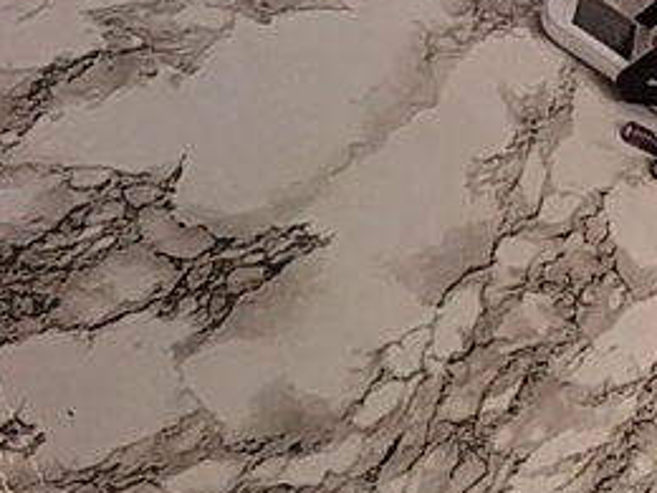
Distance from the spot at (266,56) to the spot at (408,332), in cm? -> My estimate is 12.2 cm.
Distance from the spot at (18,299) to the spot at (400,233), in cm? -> My estimate is 14.0 cm.
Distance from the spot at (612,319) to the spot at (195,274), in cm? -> My estimate is 17.5 cm.
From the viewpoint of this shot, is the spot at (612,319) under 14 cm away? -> No.
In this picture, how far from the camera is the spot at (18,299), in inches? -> Depth: 9.6 in.
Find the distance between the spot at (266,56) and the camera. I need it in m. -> Looks like 0.331 m.
